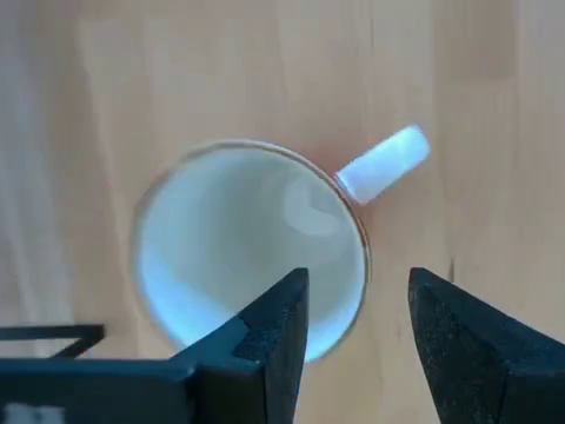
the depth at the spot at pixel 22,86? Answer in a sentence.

I'd estimate 30.0 centimeters.

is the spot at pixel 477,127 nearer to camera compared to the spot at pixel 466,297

No.

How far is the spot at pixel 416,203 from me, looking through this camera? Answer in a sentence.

The spot at pixel 416,203 sits about 24.6 centimeters away.

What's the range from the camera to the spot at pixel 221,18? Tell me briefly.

Roughly 25.7 centimeters.

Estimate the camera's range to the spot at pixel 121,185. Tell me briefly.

Close to 29.5 centimeters.

